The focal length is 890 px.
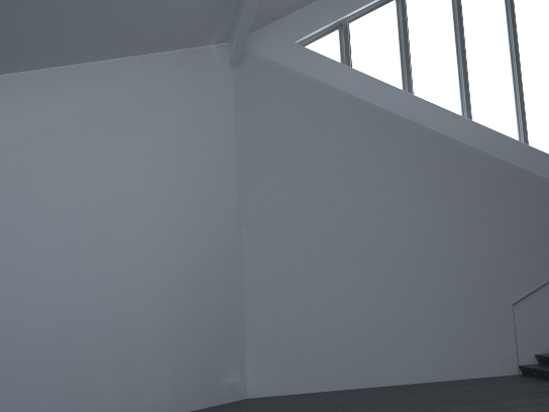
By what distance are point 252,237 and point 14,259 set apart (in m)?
5.48

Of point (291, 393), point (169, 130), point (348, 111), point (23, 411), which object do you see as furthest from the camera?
point (348, 111)

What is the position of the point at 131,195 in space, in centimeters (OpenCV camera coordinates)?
(-199, -15, 1248)

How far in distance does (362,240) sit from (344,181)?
1099 millimetres

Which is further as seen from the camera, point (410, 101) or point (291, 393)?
point (410, 101)

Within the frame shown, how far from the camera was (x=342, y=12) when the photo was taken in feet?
53.6

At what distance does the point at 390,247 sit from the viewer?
16054 mm

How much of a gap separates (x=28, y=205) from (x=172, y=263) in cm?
306

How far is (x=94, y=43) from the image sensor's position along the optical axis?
11916 mm

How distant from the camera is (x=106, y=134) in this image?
39.7ft

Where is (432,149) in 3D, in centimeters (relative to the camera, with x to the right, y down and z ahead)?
(294, -104, 1662)

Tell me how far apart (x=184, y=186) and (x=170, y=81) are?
1.62m

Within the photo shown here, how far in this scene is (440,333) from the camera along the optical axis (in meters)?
16.2

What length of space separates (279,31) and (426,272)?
507 centimetres

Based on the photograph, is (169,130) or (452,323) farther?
(452,323)

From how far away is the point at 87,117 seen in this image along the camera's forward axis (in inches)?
463

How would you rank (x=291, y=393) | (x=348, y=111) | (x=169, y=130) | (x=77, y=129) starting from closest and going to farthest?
1. (x=77, y=129)
2. (x=169, y=130)
3. (x=291, y=393)
4. (x=348, y=111)

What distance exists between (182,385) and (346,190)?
4745mm

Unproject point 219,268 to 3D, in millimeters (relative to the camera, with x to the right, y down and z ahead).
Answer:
(-878, 986, 14401)

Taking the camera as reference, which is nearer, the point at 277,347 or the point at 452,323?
the point at 277,347

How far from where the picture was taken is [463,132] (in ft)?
55.4

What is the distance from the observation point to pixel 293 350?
15173 mm

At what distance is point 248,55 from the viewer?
51.1ft
